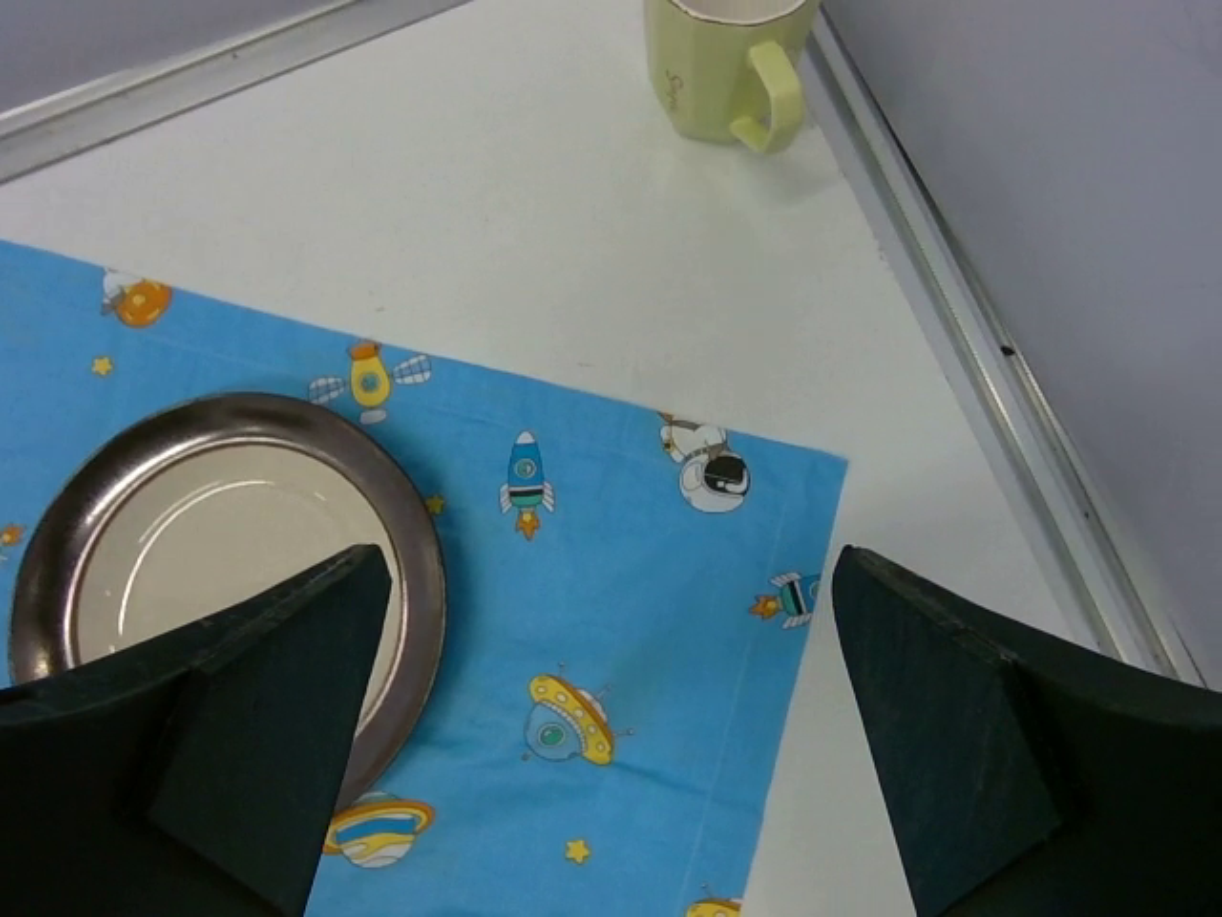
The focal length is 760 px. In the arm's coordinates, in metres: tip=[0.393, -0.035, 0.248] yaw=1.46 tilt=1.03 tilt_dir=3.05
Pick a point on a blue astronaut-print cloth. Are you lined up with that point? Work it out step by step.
Blue astronaut-print cloth: pixel (634, 549)
Spot straight below the gripper: (626, 576)
Offset right in the image ≈ 0.004 m
Offset up in the image ≈ 0.015 m
Image right, in the arm's axes = (cos(yaw), sin(yaw)) = (cos(1.46), sin(1.46)) = (0.111, 0.994)
Image up, in the arm's axes = (-sin(yaw), cos(yaw)) = (-0.994, 0.111)
Move = offset right × image right + offset up × image up = 0.004 × (0.111, 0.994) + 0.015 × (-0.994, 0.111) = (-0.014, 0.006) m
New position = tip + move = (0.393, -0.035) + (-0.014, 0.006) = (0.379, -0.029) m
Length of the move = √((-0.014)² + 0.006²) = 0.015 m
Lined up (within 0.02 m)? 0.015 < 0.02, so yes
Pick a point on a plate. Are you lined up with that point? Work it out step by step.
Plate: pixel (222, 495)
Spot straight below the gripper: (626, 576)
Offset right in the image ≈ -0.213 m
Offset up in the image ≈ 0.042 m
Image right, in the arm's axes = (cos(yaw), sin(yaw)) = (cos(1.46), sin(1.46)) = (0.111, 0.994)
Image up, in the arm's axes = (-sin(yaw), cos(yaw)) = (-0.994, 0.111)
Move = offset right × image right + offset up × image up = -0.213 × (0.111, 0.994) + 0.042 × (-0.994, 0.111) = (-0.065, -0.207) m
New position = tip + move = (0.393, -0.035) + (-0.065, -0.207) = (0.328, -0.242) m
Length of the move = √((-0.065)² + (-0.207)²) = 0.217 m
Lined up (within 0.02 m)? 0.217 ≥ 0.02, so no
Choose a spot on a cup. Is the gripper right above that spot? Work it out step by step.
Cup: pixel (722, 56)
Spot straight below the gripper: (626, 576)
Offset right in the image ≈ 0.047 m
Offset up in the image ≈ 0.238 m
Image right, in the arm's axes = (cos(yaw), sin(yaw)) = (cos(1.46), sin(1.46)) = (0.111, 0.994)
Image up, in the arm's axes = (-sin(yaw), cos(yaw)) = (-0.994, 0.111)
Move = offset right × image right + offset up × image up = 0.047 × (0.111, 0.994) + 0.238 × (-0.994, 0.111) = (-0.231, 0.073) m
New position = tip + move = (0.393, -0.035) + (-0.231, 0.073) = (0.162, 0.038) m
Length of the move = √((-0.231)² + 0.073²) = 0.242 m
Lined up (within 0.02 m)? 0.242 ≥ 0.02, so no
